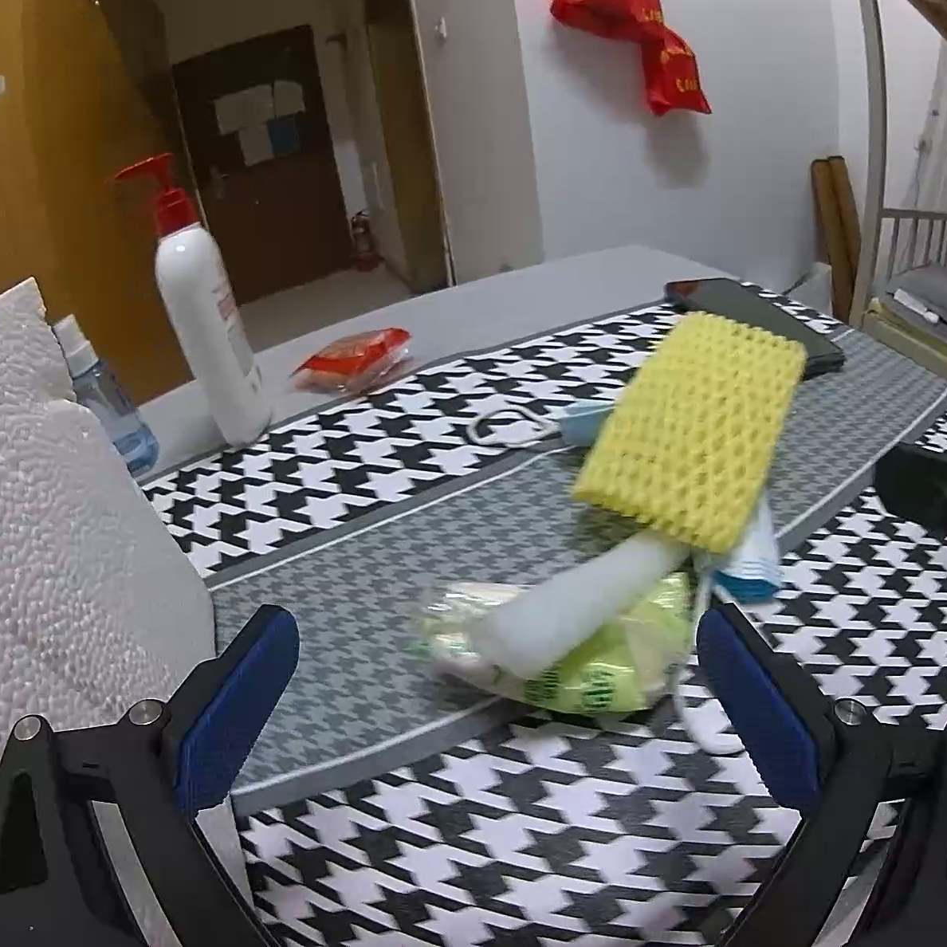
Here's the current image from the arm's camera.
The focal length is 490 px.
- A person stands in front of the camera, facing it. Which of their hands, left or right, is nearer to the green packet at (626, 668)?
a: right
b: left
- b
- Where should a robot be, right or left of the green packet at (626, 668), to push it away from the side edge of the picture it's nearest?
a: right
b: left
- a
